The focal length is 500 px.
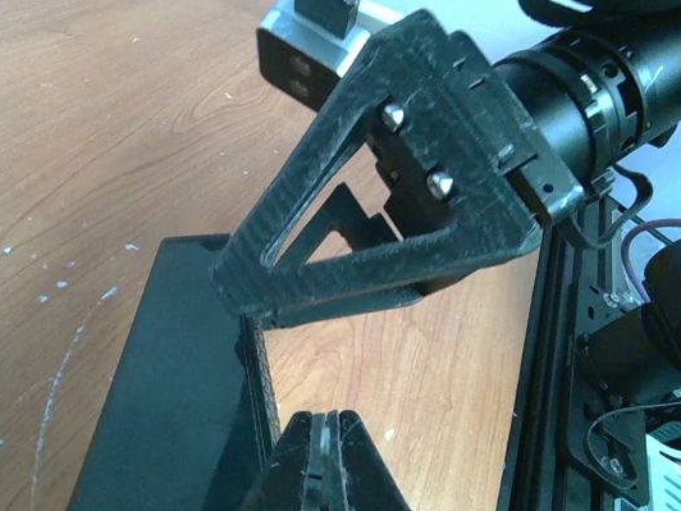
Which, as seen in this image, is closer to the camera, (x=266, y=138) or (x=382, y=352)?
(x=382, y=352)

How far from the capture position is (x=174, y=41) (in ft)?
1.422

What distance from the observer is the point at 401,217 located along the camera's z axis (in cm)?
16.2

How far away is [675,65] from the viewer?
7.02 inches

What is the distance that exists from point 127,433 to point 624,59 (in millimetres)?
194

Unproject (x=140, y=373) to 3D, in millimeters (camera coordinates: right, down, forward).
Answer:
(-57, 33, 139)

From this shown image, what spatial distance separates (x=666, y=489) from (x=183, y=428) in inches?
15.17

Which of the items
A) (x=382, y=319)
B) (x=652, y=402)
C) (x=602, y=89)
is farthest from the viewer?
(x=652, y=402)

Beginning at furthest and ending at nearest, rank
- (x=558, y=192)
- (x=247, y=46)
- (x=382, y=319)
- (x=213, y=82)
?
(x=247, y=46)
(x=213, y=82)
(x=382, y=319)
(x=558, y=192)

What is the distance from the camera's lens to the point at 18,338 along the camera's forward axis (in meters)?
0.233

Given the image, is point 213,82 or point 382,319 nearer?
point 382,319

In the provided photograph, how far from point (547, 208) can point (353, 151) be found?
0.055 m

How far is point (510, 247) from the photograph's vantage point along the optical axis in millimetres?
119

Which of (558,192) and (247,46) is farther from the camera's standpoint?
(247,46)

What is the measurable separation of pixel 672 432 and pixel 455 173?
411 mm

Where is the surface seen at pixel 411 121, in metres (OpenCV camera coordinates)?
(0.017, -0.033, 0.125)

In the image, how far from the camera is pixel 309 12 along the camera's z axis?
182mm

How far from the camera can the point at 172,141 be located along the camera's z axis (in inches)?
14.14

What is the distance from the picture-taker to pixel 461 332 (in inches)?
14.88

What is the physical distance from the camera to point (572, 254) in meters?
0.516

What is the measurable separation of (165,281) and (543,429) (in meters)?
0.294

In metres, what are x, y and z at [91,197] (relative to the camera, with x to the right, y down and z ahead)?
(-0.153, -0.035, 0.299)

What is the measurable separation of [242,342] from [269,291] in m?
0.028
